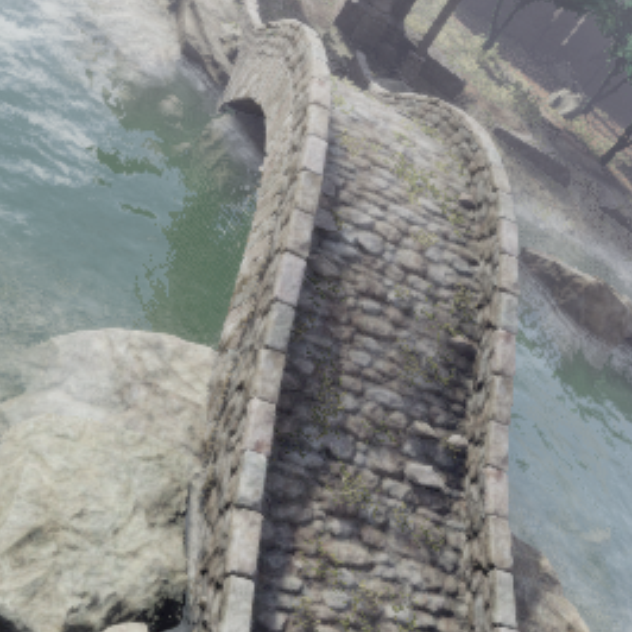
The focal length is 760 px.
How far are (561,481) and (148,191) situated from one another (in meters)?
11.5

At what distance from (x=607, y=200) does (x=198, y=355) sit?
25.0m

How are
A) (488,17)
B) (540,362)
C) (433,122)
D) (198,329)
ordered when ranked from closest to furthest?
1. (198,329)
2. (433,122)
3. (540,362)
4. (488,17)

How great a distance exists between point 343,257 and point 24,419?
5195mm

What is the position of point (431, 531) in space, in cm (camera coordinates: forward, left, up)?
(1084, -158, -300)

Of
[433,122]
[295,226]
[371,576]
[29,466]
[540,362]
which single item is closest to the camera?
[29,466]

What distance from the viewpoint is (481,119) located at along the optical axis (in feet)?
96.1

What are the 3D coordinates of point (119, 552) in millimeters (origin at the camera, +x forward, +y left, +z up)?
(8457, 2224, -2645)

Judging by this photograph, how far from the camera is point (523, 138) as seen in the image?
99.1 ft

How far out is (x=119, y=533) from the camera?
8.60m

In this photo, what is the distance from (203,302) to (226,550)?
7085 millimetres

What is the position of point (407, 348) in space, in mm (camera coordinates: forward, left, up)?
(11712, -1353, -476)

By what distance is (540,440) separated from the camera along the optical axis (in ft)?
61.5

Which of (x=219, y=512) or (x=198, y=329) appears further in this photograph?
(x=198, y=329)

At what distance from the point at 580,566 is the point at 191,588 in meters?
9.72

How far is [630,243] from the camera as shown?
3127 cm

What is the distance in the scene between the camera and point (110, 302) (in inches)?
528

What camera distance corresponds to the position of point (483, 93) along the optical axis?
99.6ft

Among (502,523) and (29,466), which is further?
(502,523)

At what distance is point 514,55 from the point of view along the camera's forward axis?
40.3 meters

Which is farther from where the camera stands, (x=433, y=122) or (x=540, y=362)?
(x=540, y=362)

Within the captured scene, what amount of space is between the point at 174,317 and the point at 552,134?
24129 mm

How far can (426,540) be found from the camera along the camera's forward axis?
10.7 m
